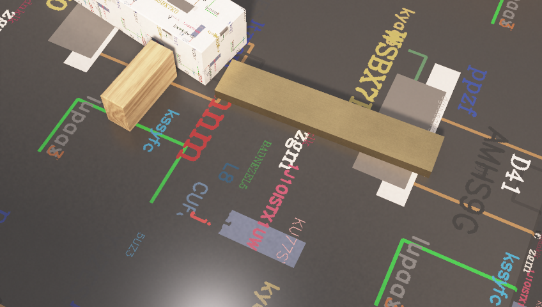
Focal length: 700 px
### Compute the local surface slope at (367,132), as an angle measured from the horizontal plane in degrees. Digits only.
0

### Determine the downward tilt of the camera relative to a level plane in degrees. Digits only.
60

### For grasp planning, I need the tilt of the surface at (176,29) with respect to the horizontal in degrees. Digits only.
0

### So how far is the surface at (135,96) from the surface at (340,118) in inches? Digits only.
5.6

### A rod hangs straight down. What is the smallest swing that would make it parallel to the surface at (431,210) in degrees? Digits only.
90

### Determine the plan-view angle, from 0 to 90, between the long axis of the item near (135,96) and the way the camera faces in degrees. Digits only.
30

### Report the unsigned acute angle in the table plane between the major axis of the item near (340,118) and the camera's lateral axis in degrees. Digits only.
24

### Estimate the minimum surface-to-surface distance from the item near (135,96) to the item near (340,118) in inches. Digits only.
1.3

